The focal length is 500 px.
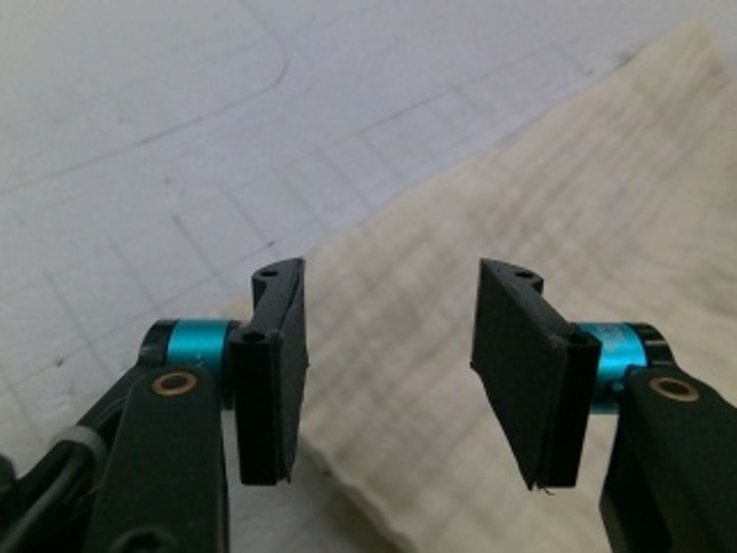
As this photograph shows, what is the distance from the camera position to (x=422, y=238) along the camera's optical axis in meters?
0.177

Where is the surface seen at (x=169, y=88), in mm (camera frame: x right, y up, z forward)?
(-73, 69, 179)

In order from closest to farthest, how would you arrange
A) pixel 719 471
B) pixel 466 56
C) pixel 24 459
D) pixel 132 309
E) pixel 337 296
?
pixel 719 471 → pixel 24 459 → pixel 132 309 → pixel 337 296 → pixel 466 56

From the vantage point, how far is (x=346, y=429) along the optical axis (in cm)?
13.6

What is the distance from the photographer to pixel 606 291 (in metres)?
0.188

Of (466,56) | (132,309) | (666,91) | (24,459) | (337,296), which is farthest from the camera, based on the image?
(666,91)

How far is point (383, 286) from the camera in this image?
0.533 feet

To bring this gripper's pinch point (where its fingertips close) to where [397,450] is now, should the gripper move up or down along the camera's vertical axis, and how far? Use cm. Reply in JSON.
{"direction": "down", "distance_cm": 4.0}

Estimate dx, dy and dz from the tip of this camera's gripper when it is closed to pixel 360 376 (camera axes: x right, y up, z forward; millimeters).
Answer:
(-6, -22, 31)

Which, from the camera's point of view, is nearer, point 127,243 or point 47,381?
point 47,381

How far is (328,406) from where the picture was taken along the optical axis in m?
0.138

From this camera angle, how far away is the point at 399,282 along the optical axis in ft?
0.540

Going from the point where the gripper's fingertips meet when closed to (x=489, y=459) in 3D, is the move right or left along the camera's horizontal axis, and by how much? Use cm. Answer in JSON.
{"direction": "right", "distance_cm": 3.1}

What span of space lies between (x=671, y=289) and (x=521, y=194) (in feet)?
0.222

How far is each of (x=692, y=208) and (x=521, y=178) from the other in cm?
8.4

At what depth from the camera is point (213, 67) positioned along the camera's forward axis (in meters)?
0.190

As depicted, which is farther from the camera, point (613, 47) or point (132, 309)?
point (613, 47)

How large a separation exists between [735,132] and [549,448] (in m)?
0.276

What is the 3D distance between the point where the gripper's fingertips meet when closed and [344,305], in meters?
0.043

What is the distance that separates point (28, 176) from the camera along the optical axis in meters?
0.147

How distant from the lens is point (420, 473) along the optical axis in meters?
0.136

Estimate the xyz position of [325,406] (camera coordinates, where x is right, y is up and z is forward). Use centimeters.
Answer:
(-1.2, -3.6, 13.8)

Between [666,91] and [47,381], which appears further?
[666,91]

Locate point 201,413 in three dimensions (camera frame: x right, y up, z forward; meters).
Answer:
(-0.021, -0.017, 0.062)

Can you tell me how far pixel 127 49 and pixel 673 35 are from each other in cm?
30.4

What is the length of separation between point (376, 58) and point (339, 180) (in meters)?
0.074

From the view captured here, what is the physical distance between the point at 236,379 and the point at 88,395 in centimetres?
7.2
